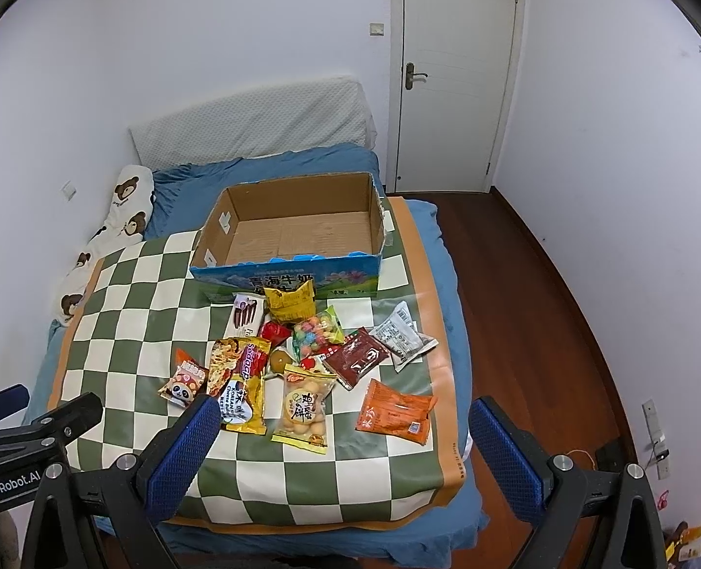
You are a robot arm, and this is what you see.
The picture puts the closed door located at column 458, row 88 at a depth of 1.54 m.
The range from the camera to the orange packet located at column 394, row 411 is 0.40 m.
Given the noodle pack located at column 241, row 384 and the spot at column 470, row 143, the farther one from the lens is the spot at column 470, row 143.
